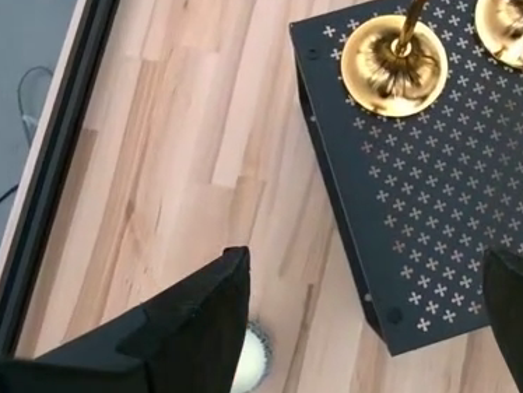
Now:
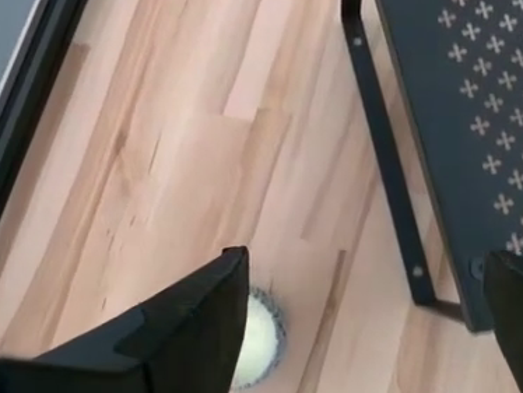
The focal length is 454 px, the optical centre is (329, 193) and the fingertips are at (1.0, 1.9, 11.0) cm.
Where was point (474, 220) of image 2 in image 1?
[387, 283]
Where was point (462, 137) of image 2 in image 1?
[378, 229]
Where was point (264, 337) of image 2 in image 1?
[255, 356]
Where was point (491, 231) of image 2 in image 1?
[398, 290]
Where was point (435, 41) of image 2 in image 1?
[359, 163]
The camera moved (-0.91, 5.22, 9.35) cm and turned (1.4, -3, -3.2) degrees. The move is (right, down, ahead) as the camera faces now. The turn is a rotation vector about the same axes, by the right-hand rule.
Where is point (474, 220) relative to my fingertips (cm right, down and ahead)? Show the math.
Same point in image 1: (387, 283)
Lens distortion: small
Corrected for the turn = (387, 283) rotated by (-1.4, 3, 3.2) degrees = (406, 299)
Parallax in y = 299 − 220 = 79 px
Pixels from centre = 299 − 193 = 106 px
Depth = (focal length × move down − pixels from centre × move ahead) / parallax = (454 × 5.22 − 106 × 9.35) / 79 = (2369.88 − 991.1) / 79 = 1378.78 / 79 = 17.5 cm
Right of the camera = (x − centre x) × depth / focal length = (474 − 329) × 17.5 / 454 = 5.6 cm
Down from the camera = (y − centre y) × depth / focal length = (220 − 193) × 17.5 / 454 = 1.0 cm
From the fingertips = (right, down, depth) − fingertips = (5.6, 1.0, 17.5) − (1.0, 1.9, 11.0) = (4.6, -0.9, 6.5) cm
Would closing now pinch that exact spot? no
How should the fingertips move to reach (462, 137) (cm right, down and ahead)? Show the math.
Same point in image 1: (378, 229)
Lens distortion: small
Corrected for the turn = (378, 229) rotated by (-1.4, 3, 3.2) degrees = (400, 244)
Parallax in y = 244 − 137 = 107 px
Pixels from centre = 244 − 193 = 51 px
Depth = (focal length × move down − pixels from centre × move ahead) / parallax = (454 × 5.22 − 51 × 9.35) / 107 = (2369.88 − 476.85) / 107 = 1893.03 / 107 = 17.7 cm
Right of the camera = (x − centre x) × depth / focal length = (462 − 329) × 17.7 / 454 = 5.2 cm
Down from the camera = (y − centre y) × depth / focal length = (137 − 193) × 17.7 / 454 = -2.2 cm
From the fingertips = (right, down, depth) − fingertips = (5.2, -2.2, 17.7) − (1.0, 1.9, 11.0) = (4.2, -4.1, 6.7) cm
Would closing now pinch that exact spot? no
